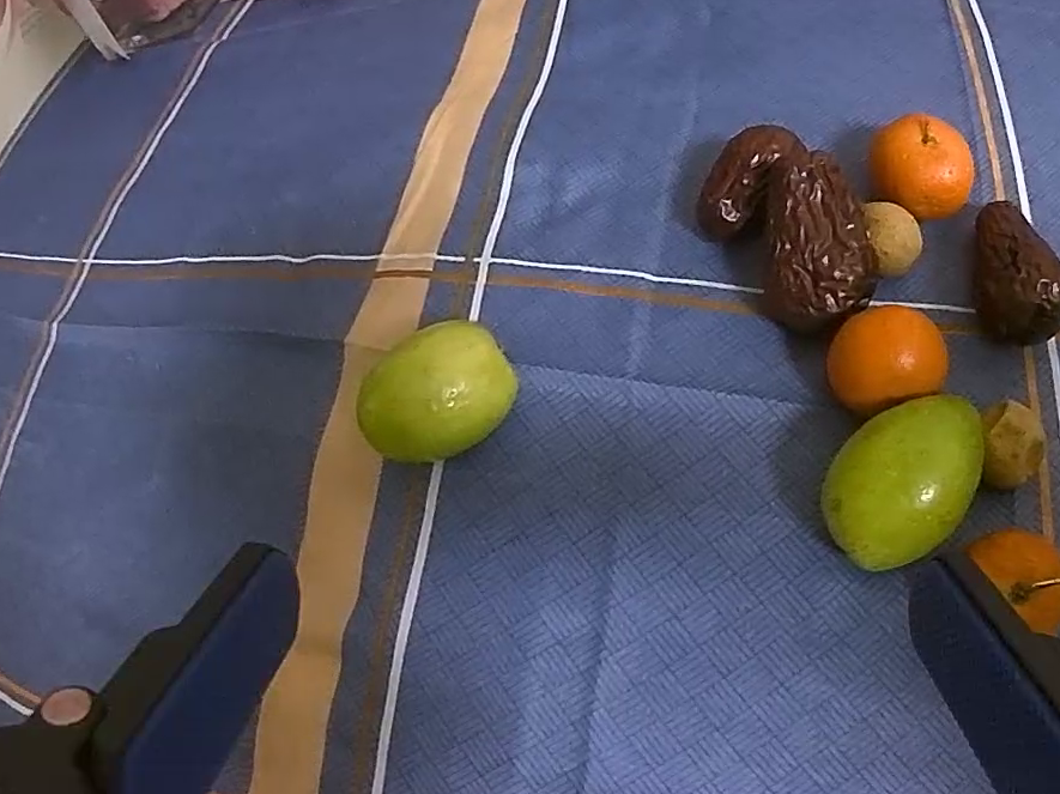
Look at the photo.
### If this photo were mirrored left-to-right, would the round green fruit at (437,391) then appear to the left of the oval green fruit at (902,480)?
no

### Which way would a fan aimed from the round green fruit at (437,391) at the oval green fruit at (902,480) push the air, right or left as seen by the camera?
right

